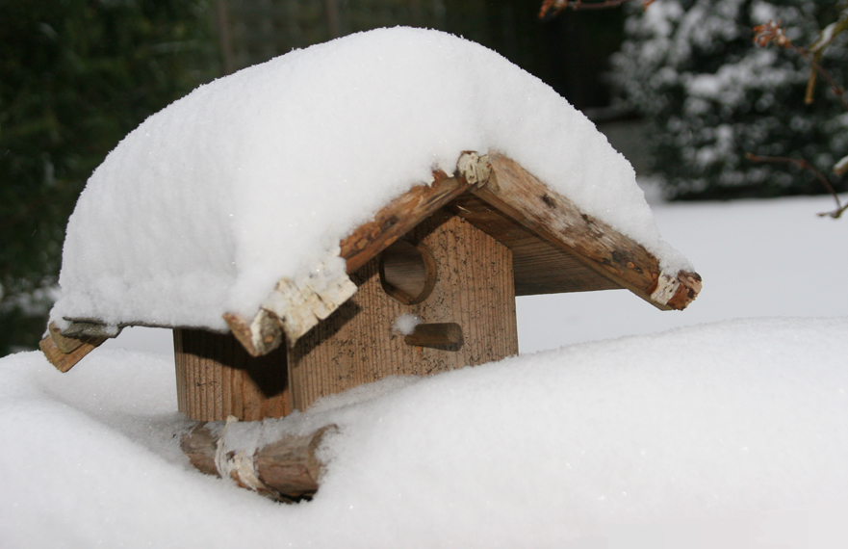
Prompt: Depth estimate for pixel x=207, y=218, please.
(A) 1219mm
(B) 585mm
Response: (B) 585mm

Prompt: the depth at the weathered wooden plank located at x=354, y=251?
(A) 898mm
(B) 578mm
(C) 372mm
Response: (B) 578mm

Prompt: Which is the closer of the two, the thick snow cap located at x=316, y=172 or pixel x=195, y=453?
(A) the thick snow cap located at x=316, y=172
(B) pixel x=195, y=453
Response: (A) the thick snow cap located at x=316, y=172

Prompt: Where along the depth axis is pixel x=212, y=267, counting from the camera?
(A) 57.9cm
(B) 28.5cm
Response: (A) 57.9cm

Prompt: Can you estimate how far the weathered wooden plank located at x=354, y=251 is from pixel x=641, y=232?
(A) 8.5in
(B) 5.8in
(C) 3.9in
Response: (A) 8.5in

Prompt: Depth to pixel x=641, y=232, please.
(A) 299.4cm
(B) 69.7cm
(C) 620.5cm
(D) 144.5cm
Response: (B) 69.7cm

